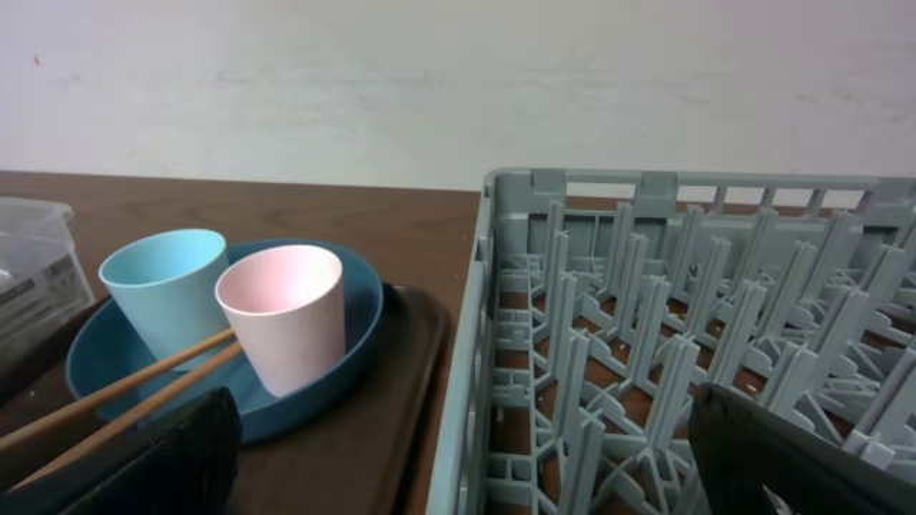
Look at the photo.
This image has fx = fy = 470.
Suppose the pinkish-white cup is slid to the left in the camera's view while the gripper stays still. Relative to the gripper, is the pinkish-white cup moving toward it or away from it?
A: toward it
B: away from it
B
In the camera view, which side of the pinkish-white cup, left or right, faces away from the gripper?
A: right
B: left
B
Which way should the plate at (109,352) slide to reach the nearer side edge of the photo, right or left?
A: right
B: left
B
